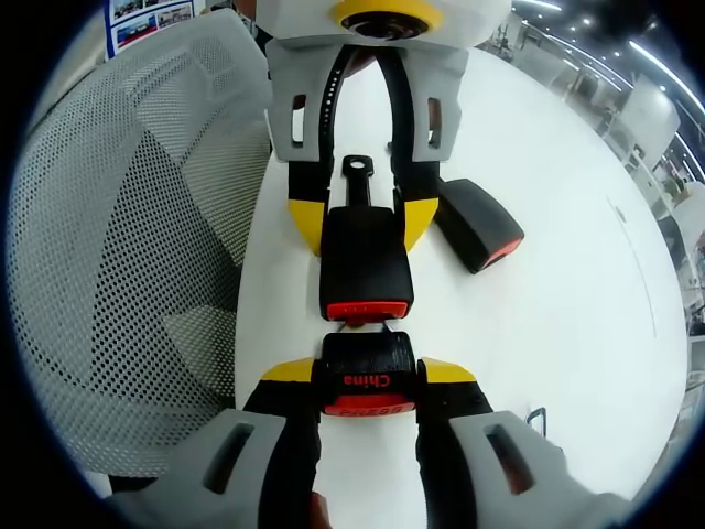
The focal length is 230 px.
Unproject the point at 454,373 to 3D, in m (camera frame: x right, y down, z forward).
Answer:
(0.042, 0.047, 0.088)

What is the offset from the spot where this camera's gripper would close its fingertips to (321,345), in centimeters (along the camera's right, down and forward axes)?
(-2.7, -1.2, 1.1)

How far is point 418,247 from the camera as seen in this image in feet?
0.58

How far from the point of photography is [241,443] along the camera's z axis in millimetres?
48

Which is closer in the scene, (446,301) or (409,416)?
(409,416)

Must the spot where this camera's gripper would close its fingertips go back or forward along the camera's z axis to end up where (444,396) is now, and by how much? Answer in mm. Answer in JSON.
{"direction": "back", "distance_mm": 52}

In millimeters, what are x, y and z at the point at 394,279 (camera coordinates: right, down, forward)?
(20, 8, 127)

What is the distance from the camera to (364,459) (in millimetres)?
104

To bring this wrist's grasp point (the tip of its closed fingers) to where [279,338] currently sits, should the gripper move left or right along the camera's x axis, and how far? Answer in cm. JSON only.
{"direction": "left", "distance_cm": 5.4}

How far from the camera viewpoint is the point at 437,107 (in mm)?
92

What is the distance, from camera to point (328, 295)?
0.399 feet

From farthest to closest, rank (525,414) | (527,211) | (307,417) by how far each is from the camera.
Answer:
1. (527,211)
2. (525,414)
3. (307,417)

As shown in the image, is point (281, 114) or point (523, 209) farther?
point (523, 209)

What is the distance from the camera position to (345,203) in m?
0.19

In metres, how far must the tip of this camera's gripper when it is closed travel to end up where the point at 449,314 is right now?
0.07

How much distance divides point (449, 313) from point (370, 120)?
0.26m

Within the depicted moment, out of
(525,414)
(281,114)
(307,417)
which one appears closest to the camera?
(307,417)

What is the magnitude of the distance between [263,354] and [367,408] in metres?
0.07

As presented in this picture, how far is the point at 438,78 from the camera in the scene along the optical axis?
0.08m

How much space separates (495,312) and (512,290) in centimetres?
3.0

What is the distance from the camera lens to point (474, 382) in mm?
77

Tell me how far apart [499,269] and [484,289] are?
2.8cm

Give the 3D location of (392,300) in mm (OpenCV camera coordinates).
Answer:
(18, 19, 120)

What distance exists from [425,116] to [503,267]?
0.14 metres

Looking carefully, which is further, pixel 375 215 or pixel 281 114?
pixel 375 215

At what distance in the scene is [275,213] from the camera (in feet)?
0.60

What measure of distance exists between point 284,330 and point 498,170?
11.50 inches
